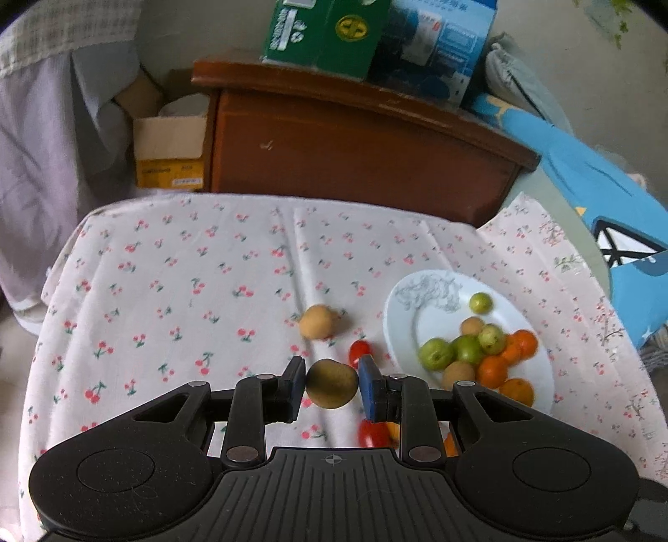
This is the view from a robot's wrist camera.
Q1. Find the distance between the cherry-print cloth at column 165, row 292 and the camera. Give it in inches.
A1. 9.4 in

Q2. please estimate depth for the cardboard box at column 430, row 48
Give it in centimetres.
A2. 42.6 cm

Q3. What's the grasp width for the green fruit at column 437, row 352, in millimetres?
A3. 27 mm

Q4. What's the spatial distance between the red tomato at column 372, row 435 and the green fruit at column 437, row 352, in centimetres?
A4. 8.3 cm

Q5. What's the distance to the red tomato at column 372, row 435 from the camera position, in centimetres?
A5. 18.5 cm

